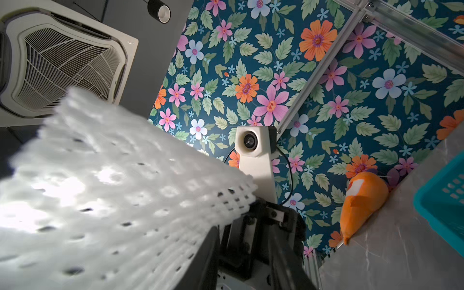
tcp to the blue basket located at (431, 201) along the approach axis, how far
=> about 15.9 cm
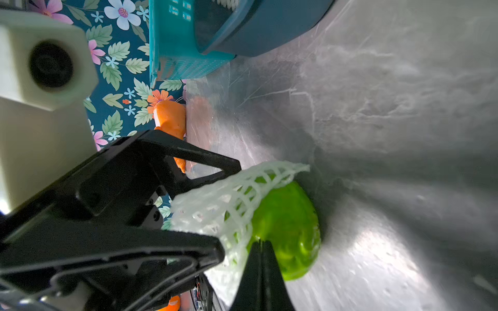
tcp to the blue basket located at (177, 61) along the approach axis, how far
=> about 18.3 cm
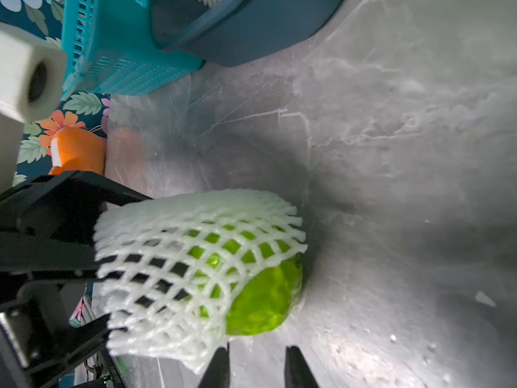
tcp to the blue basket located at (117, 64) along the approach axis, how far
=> about 21.1 cm
